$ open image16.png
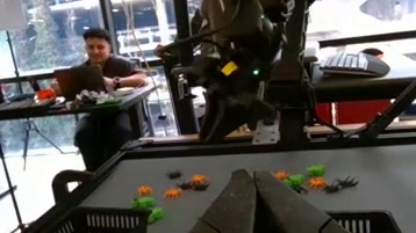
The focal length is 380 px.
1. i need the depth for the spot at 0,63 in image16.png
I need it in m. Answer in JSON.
{"value_m": 3.49}
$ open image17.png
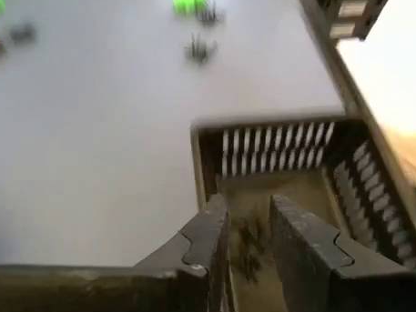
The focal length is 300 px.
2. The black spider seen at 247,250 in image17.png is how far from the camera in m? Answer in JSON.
{"value_m": 0.20}
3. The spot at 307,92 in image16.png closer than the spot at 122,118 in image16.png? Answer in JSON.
{"value": true}
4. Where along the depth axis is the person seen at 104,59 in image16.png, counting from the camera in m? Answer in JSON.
{"value_m": 2.69}
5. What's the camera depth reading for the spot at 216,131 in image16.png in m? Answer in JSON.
{"value_m": 0.62}
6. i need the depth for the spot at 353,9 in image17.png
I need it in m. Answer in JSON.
{"value_m": 0.52}
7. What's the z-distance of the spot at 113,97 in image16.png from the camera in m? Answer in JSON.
{"value_m": 2.28}
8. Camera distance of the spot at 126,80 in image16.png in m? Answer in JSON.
{"value_m": 2.65}
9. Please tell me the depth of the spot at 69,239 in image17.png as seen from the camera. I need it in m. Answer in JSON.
{"value_m": 0.20}
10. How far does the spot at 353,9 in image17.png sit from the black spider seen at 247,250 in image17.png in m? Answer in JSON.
{"value_m": 0.51}
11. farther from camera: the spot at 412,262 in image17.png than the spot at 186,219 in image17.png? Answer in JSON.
{"value": false}
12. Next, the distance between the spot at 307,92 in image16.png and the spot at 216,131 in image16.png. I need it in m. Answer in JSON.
{"value_m": 0.22}
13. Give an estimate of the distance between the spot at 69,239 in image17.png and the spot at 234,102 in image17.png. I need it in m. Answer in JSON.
{"value_m": 0.17}
